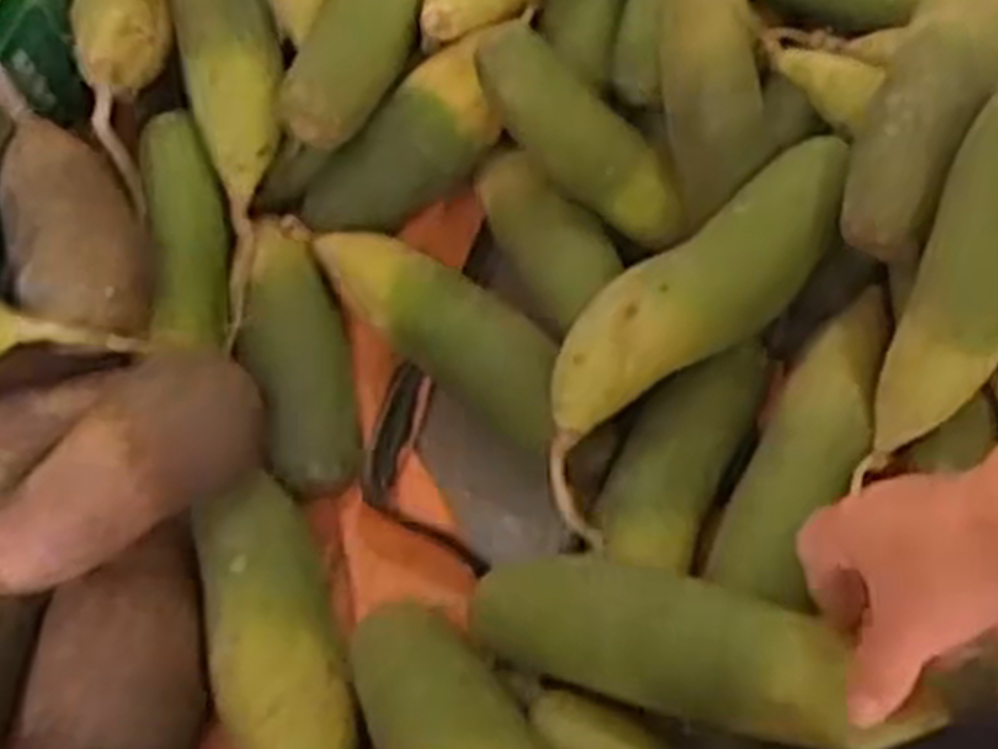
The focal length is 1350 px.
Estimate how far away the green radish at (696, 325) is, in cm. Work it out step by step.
Opposite edges: (838, 137), (552, 488)
Physical size: about 23.0 cm
Apparent size = sqrt((838 - 552)^2 + (488 - 137)^2) = 453 px
Depth = focal length * physical size / apparent size = 1350 * 23.0 / 453 = 68.5 cm
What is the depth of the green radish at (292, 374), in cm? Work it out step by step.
Opposite edges: (259, 222), (333, 490)
Physical size: about 15.1 cm
Apparent size = sqrt((333 - 259)^2 + (490 - 222)^2) = 278 px
Depth = focal length * physical size / apparent size = 1350 * 15.1 / 278 = 73.3 cm
